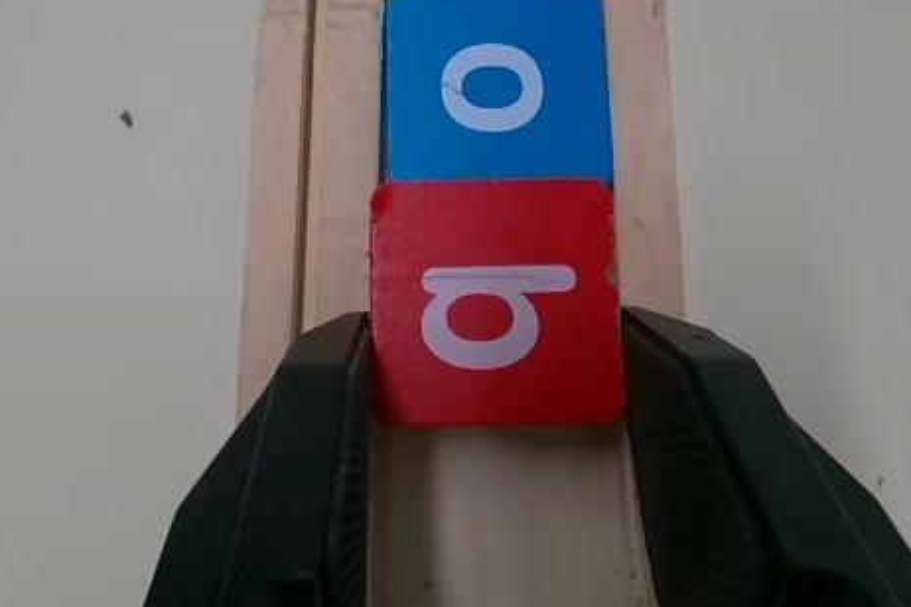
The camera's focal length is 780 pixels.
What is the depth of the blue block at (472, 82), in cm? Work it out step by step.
True size ≈ 2.9 cm
Edges: (387, 82), (606, 82)
Apparent size = 606 - 387 = 219 px
Depth = focal length · true size / apparent size = 780 · 2.9 / 219 = 10.3 cm
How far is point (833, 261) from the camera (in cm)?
10.8
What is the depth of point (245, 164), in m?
0.112
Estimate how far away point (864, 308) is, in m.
0.107
